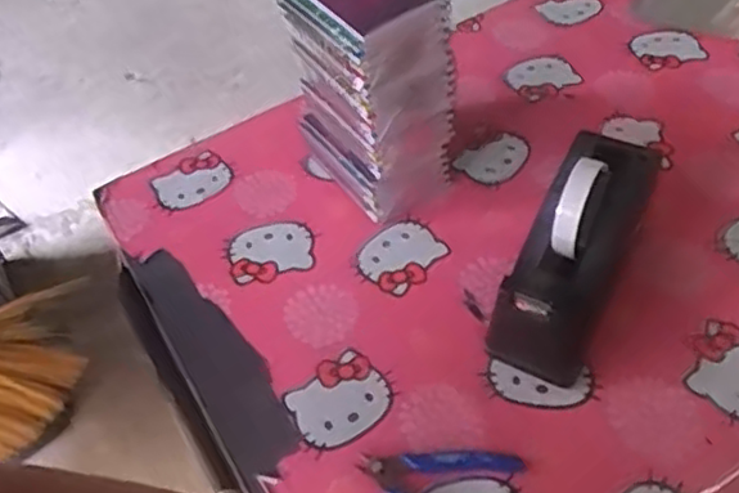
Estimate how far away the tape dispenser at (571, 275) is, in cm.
66.0
